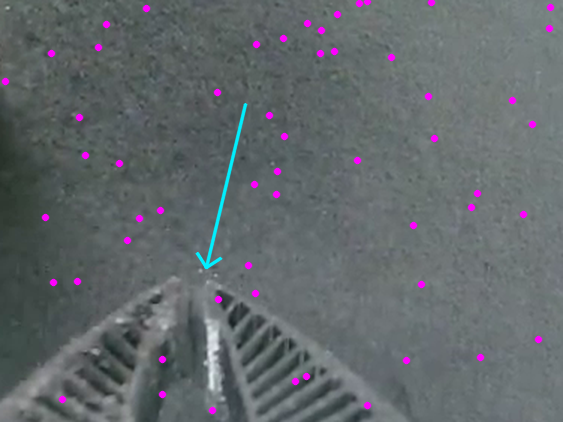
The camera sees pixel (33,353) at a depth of 19.0 cm.
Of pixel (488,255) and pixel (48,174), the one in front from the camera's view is pixel (48,174).
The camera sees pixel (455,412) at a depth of 23.0 cm.
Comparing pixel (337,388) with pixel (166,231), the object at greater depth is pixel (166,231).
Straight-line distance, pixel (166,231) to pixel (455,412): 11.5 cm.
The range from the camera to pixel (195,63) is 24.7 cm.
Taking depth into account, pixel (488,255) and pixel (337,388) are 17.0 cm apart.
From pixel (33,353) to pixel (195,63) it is 11.6 cm.
